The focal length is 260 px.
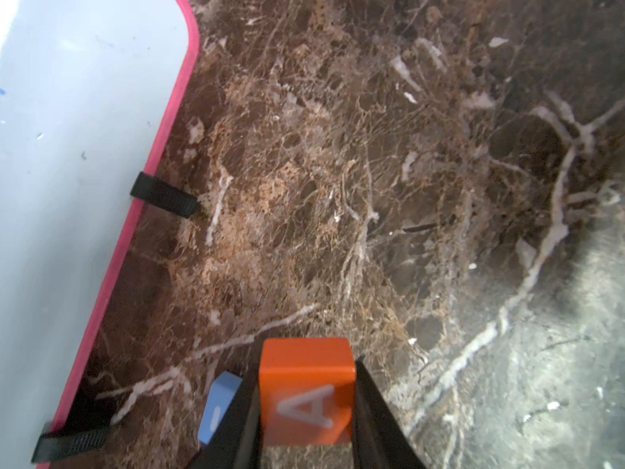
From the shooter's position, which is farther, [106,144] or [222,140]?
[222,140]

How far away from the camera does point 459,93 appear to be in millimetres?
140

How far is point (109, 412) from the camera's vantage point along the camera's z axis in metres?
0.166

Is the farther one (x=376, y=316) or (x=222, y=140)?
(x=222, y=140)

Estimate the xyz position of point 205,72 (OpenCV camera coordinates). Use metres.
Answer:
(-0.070, -0.100, 0.169)

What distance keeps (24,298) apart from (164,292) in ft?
0.201

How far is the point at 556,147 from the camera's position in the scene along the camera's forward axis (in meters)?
0.131

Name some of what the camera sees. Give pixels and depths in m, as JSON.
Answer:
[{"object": "block", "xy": [306, 405], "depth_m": 0.084}]

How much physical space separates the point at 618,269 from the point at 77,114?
0.262m

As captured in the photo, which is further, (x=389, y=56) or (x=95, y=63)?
(x=389, y=56)

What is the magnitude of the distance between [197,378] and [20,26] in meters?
0.178

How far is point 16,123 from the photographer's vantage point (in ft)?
0.361

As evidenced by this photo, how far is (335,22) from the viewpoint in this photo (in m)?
0.155

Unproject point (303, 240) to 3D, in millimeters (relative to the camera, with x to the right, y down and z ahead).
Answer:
(-5, 3, 151)

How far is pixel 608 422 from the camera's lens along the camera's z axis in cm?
12.1

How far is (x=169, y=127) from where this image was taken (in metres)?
0.149

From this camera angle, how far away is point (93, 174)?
0.430ft
